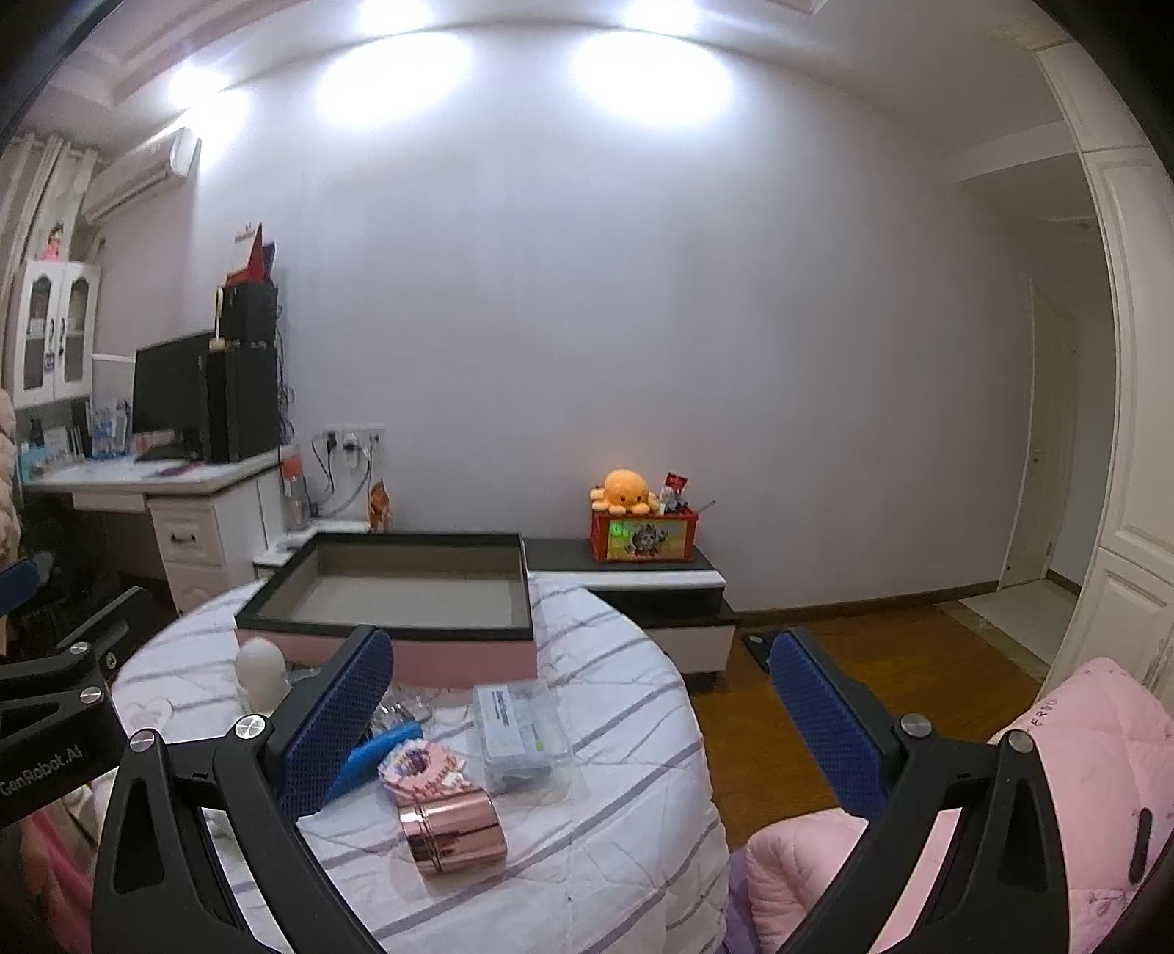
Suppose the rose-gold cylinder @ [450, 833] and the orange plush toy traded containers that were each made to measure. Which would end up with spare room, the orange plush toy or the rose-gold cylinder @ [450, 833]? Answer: The rose-gold cylinder.
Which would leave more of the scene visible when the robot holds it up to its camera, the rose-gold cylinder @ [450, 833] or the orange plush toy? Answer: The rose-gold cylinder.
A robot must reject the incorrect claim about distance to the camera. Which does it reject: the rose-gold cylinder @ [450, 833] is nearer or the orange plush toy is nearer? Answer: The orange plush toy is nearer.
